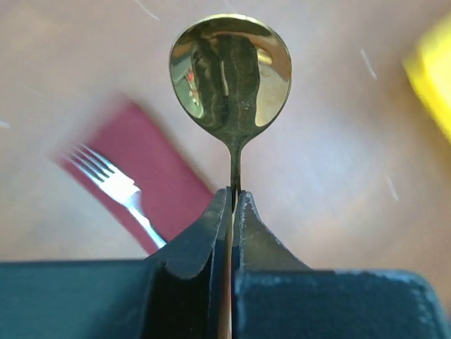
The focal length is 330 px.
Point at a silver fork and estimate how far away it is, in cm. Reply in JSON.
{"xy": [91, 164], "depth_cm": 33.8}
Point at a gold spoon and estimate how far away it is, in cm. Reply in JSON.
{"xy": [229, 63], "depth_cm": 11.7}
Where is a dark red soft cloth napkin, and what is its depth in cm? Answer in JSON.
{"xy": [127, 137], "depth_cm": 34.0}
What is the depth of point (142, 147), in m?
0.342
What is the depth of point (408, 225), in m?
0.373
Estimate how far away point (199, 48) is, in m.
0.116
